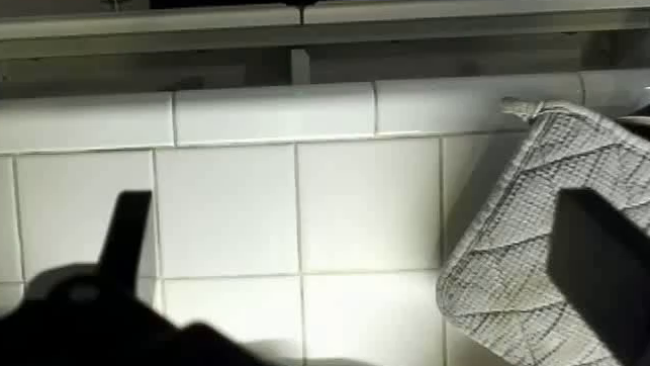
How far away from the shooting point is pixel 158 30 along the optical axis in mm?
652

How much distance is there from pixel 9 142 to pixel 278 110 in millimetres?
227

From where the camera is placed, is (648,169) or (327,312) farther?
(327,312)

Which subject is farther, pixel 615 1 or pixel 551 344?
pixel 615 1

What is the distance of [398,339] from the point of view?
0.650 meters

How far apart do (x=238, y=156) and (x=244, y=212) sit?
0.158 feet

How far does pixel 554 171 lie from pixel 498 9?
0.535 feet

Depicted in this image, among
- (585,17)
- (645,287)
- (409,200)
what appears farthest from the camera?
(585,17)

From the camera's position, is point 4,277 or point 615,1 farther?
point 615,1

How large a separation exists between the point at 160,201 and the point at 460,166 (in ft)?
0.817

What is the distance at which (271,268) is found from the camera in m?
0.632

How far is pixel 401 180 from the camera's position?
24.59 inches

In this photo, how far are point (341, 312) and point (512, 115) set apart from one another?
21.4cm

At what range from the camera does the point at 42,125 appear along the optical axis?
593 mm

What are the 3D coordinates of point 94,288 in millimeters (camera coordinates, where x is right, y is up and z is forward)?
(-36, -17, 115)

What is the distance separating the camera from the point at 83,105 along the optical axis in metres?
0.603

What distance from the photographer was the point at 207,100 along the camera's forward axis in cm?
61.0

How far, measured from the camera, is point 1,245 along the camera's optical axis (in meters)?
0.605

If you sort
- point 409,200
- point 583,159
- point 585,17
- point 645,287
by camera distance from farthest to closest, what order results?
point 585,17, point 409,200, point 583,159, point 645,287

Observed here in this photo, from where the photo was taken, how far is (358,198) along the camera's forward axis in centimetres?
62.5

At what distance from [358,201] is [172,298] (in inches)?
7.03

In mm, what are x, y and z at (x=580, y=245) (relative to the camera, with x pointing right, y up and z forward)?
(51, -12, 160)

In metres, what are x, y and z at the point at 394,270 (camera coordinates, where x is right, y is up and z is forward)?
(0.056, -0.072, 0.638)
